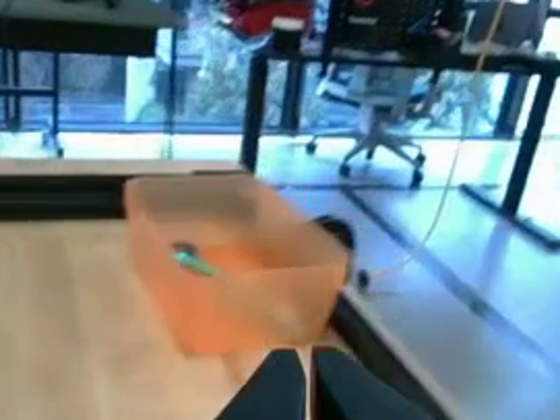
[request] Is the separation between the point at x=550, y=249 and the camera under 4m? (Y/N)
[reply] Y
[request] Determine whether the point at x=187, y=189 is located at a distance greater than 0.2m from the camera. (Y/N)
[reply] Y
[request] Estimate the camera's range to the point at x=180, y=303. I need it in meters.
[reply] I'd estimate 0.451m.
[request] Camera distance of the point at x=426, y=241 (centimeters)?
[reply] Close to 299.3cm.
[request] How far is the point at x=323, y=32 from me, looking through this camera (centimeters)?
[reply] Depth: 232.9cm.
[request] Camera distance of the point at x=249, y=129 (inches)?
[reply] 107.0in.
